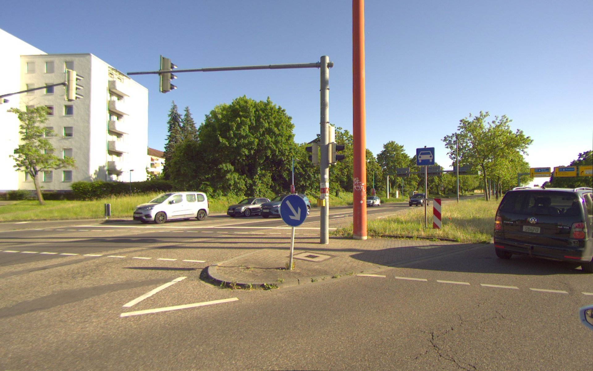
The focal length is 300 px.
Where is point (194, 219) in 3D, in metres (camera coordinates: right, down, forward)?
(-6.63, 1.93, 19.31)

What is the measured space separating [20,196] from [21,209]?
452 inches

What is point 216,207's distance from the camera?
3048cm

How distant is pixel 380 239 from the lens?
367 inches

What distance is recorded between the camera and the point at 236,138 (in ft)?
110

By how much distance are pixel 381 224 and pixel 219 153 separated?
91.4 ft

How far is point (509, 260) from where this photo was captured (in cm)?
659

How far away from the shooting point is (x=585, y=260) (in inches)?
215

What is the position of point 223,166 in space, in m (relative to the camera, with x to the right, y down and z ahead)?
(-8.23, -2.23, 33.23)

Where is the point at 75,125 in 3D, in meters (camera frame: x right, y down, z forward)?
(-29.12, -7.76, 39.74)

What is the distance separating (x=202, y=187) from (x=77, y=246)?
2585cm

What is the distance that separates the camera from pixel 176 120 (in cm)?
6542

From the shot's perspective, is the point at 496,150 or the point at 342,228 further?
the point at 496,150

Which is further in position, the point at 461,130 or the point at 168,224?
the point at 461,130

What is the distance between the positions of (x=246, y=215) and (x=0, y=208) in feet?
73.7

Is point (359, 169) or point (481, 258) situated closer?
point (481, 258)

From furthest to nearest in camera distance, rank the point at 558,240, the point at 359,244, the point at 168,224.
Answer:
the point at 168,224, the point at 359,244, the point at 558,240

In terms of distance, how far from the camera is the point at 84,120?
130 feet

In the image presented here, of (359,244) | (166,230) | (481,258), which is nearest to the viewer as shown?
(481,258)

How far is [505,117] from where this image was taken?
35.8 m

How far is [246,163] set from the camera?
4131 centimetres

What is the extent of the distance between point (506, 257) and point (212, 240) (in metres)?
8.02

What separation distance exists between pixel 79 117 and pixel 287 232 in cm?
4156
